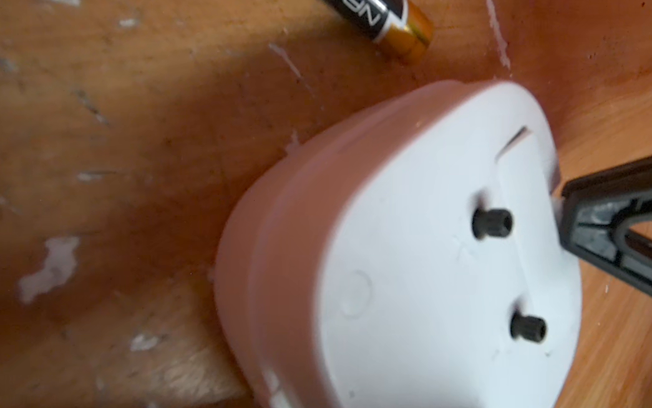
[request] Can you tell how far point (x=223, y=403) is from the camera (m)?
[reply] 0.096 m
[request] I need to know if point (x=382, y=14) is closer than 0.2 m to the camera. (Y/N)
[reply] Y
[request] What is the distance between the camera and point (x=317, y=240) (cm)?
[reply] 6.9 cm
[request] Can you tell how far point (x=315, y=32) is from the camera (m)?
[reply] 0.109 m
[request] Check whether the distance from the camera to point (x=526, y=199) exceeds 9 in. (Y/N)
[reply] N
